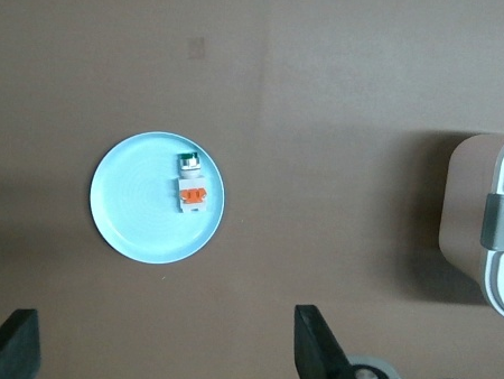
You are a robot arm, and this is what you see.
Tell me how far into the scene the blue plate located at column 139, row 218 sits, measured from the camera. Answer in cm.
61.2 cm from the camera.

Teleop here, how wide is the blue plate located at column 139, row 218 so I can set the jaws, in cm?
I'd say 18.3 cm.

